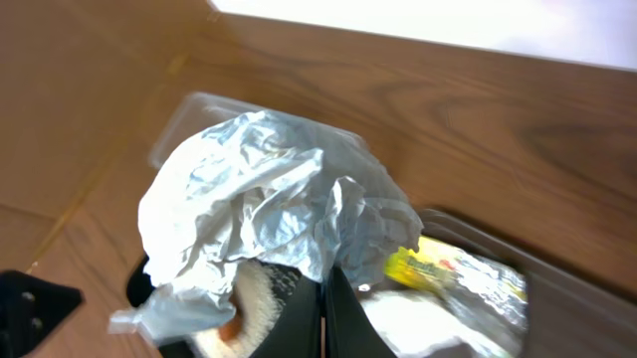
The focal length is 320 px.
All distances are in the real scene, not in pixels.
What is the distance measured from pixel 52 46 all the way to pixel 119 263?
1.384ft

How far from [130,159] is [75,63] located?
0.689 ft

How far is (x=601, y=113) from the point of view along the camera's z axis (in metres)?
0.33

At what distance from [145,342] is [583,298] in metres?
0.54

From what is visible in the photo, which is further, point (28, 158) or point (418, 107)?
point (28, 158)

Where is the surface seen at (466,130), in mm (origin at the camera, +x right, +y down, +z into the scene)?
(183, -57, 391)

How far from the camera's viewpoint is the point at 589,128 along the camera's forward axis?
33.2 cm

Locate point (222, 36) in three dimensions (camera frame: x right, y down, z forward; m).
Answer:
(-0.210, -0.319, 0.725)

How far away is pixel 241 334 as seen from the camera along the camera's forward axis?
407 mm

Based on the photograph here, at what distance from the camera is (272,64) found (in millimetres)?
607

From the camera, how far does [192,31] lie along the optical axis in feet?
2.47

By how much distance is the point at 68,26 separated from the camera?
1.967 feet

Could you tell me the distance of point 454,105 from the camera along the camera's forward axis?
410 millimetres

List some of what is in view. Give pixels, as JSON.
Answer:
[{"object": "tissue", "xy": [260, 199]}]

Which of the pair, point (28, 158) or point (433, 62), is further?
point (28, 158)

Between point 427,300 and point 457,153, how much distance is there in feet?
0.58

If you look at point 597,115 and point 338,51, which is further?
point 338,51

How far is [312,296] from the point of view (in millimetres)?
74
